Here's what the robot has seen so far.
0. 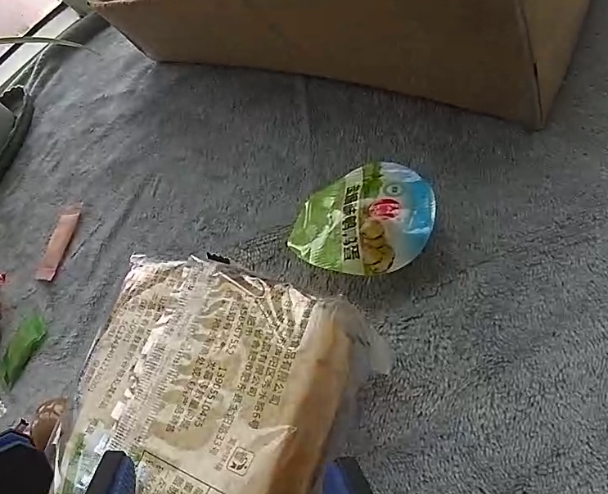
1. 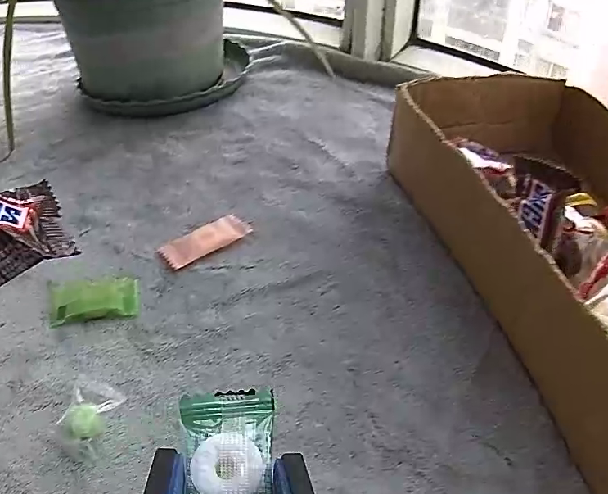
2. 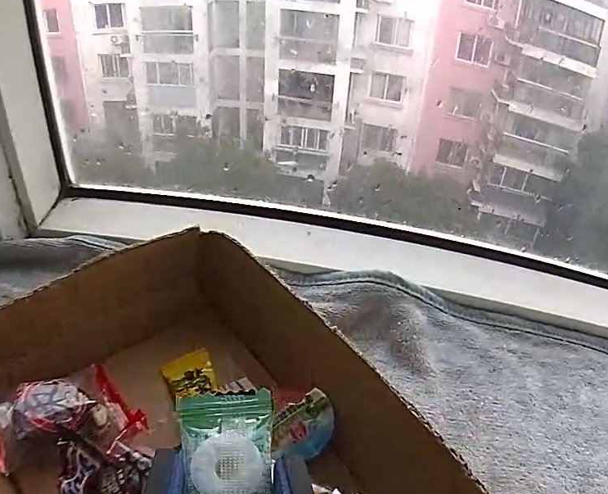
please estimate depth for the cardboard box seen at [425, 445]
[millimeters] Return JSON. {"value_mm": 196}
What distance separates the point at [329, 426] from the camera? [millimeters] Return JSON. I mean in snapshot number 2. {"value_mm": 234}
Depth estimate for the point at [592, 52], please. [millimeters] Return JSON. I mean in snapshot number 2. {"value_mm": 262}
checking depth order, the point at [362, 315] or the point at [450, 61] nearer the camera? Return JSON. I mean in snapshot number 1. {"value": "point at [362, 315]"}
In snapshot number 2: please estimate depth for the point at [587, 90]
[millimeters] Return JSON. {"value_mm": 278}
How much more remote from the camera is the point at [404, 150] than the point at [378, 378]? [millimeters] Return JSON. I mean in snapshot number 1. {"value_mm": 80}
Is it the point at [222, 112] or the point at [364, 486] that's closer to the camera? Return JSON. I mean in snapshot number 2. {"value": "point at [364, 486]"}
